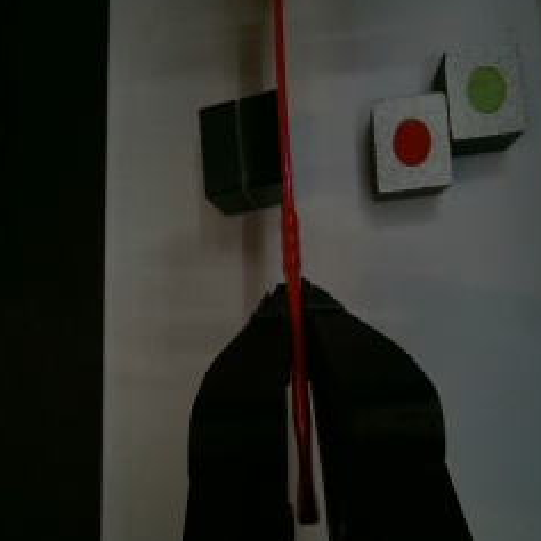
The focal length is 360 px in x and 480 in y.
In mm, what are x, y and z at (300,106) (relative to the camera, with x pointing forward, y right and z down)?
(214, 18, -74)

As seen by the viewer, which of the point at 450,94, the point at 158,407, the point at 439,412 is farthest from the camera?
the point at 158,407

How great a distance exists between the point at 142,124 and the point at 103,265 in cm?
7.3

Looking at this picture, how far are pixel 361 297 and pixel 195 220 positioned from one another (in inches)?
4.17

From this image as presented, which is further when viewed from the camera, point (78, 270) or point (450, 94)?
point (78, 270)

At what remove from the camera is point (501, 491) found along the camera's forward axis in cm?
18.0

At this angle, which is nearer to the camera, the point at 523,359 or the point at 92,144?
the point at 523,359

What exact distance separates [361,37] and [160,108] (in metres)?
0.131

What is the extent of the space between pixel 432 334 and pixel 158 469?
0.168m

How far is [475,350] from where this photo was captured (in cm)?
18.7

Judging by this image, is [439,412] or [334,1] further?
[334,1]

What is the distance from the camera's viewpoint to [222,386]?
0.080 meters

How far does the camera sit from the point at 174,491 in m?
0.212

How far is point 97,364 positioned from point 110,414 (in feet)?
0.082

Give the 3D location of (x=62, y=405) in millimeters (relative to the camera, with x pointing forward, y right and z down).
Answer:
(229, -131, 64)

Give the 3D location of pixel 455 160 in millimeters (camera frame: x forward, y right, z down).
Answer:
(195, 104, -46)

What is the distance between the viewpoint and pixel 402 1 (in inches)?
8.15

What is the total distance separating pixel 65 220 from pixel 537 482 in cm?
29.8

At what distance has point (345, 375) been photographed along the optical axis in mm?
81

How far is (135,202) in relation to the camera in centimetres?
23.1

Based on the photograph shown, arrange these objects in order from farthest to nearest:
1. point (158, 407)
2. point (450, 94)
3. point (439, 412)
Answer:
point (158, 407)
point (450, 94)
point (439, 412)

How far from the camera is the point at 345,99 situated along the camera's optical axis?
0.687 feet

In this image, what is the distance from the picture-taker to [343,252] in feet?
0.666
